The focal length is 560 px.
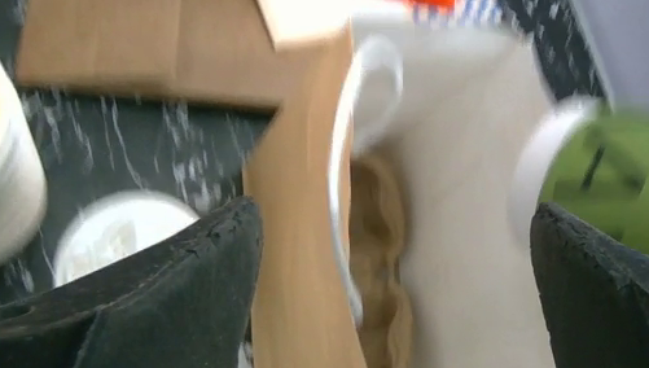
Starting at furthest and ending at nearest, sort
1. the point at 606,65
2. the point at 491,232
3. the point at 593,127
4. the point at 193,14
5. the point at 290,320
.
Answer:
the point at 606,65, the point at 193,14, the point at 491,232, the point at 290,320, the point at 593,127

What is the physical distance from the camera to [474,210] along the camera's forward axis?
37.2 cm

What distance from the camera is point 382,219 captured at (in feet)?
1.50

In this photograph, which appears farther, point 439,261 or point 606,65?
point 606,65

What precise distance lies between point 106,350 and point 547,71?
2.238 feet

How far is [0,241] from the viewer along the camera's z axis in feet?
1.07

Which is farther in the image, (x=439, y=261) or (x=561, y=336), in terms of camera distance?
(x=439, y=261)

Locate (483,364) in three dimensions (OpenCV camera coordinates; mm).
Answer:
(104, 117, 360)

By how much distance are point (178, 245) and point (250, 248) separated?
3.3 cm

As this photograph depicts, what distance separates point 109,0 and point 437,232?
32.0cm

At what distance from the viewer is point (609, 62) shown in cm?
73.4

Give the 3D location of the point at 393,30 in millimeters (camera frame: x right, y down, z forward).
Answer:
(36, -81, 288)

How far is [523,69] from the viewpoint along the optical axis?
1.024ft

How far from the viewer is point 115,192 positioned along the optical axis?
47.2 cm

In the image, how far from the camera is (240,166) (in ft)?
1.67

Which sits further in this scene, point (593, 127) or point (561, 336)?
point (593, 127)

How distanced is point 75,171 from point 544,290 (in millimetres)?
417

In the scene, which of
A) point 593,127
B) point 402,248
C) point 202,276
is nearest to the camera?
point 202,276

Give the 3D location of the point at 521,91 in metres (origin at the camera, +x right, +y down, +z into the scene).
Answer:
(0.117, -0.055, 0.317)

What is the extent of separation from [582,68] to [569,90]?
46 mm

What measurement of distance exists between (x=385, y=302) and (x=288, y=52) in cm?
23.4

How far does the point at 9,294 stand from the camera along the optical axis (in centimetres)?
43.3

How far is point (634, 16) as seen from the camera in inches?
27.00
